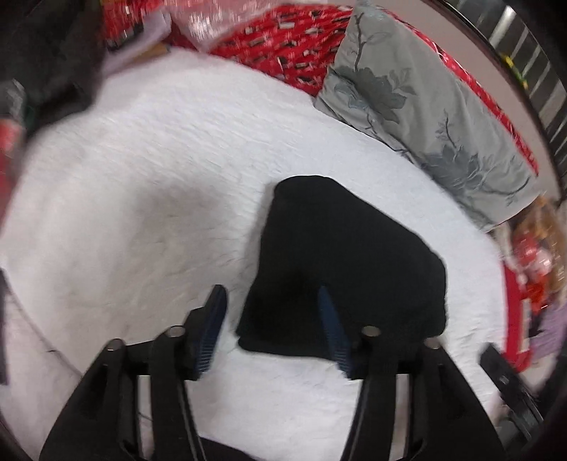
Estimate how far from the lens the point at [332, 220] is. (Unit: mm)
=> 175 millimetres.
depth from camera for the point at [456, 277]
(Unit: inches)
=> 10.9 inches.
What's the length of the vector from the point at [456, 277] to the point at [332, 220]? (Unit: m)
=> 0.302 metres.
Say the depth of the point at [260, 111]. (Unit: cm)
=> 30.6 centimetres.
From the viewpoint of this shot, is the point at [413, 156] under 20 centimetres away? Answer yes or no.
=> No.
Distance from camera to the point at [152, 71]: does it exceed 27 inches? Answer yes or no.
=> No.
